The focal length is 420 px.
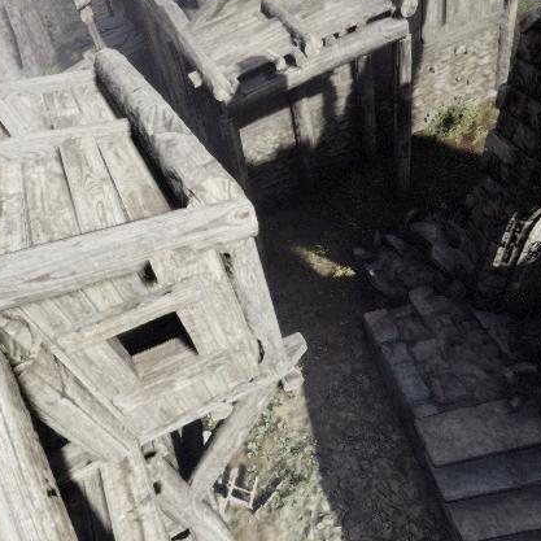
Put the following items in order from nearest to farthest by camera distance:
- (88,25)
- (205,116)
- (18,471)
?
(18,471) < (205,116) < (88,25)

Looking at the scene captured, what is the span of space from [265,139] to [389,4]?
15.0 feet

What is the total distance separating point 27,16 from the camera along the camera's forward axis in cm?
2317

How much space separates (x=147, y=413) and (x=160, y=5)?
11358 millimetres

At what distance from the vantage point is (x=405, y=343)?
9.69 m

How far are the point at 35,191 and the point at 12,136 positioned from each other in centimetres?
96

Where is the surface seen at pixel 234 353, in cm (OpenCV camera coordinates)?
(-45, 97, 486)

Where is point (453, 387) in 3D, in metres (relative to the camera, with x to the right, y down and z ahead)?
(3.57, 2.33, 8.91)

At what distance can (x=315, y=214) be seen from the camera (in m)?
13.7

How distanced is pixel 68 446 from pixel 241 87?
7.76 metres

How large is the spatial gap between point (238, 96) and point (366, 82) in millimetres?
4989

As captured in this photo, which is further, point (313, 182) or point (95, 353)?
point (313, 182)

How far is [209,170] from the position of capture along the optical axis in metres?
3.48

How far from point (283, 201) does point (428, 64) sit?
5953mm

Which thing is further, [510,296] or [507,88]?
[510,296]

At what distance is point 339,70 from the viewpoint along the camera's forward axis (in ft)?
39.3

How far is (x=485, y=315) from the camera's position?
985cm

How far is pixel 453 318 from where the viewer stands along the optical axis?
10002 mm

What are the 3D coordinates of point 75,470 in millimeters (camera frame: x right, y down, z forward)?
(-2247, 2297, 4564)

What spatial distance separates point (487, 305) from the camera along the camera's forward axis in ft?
32.1

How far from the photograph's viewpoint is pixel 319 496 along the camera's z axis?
909cm

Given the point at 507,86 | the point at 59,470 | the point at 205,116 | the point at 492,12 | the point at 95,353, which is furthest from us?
the point at 492,12

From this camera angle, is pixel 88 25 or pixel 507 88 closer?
pixel 507 88
